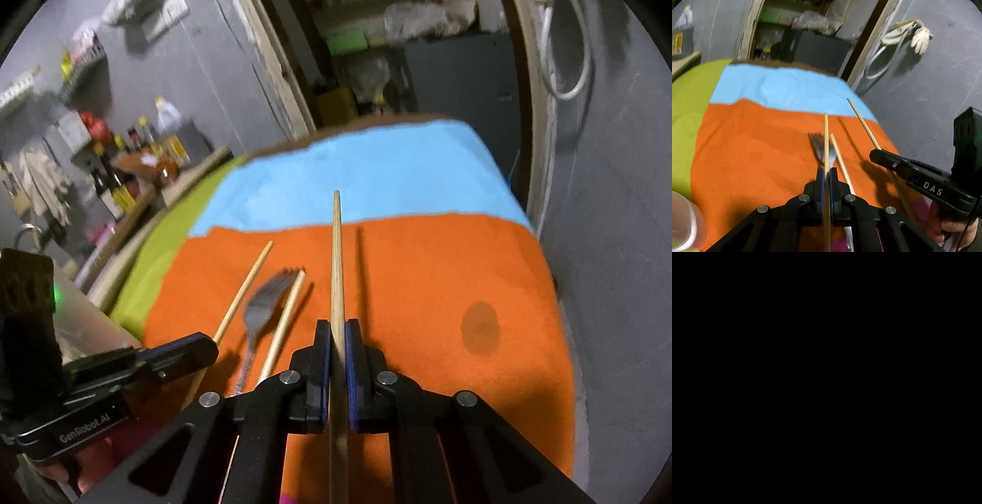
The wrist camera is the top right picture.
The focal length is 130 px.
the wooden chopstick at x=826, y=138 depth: 152 millimetres
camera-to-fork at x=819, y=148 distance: 166 millimetres
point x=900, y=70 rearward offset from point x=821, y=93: 411 millimetres
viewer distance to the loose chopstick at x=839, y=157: 176 millimetres
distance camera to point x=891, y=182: 179 millimetres
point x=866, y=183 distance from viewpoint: 161 millimetres
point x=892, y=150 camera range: 245 millimetres
